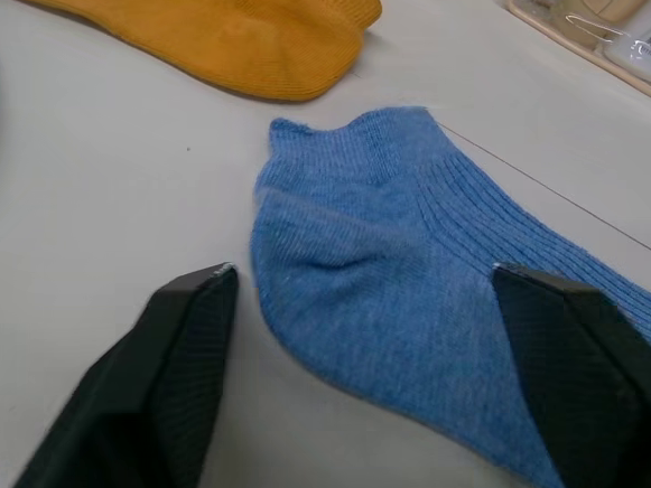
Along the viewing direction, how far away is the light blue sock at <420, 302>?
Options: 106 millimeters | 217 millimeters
106 millimeters
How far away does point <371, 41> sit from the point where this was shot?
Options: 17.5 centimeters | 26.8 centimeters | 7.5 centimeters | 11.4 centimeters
17.5 centimeters
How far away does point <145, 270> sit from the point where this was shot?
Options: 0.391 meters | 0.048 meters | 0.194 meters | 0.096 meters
0.096 meters
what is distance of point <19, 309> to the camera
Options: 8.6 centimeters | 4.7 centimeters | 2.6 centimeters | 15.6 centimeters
8.6 centimeters
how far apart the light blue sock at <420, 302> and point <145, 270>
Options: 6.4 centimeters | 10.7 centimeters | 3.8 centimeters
6.4 centimeters
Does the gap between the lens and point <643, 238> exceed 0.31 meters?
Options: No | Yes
No
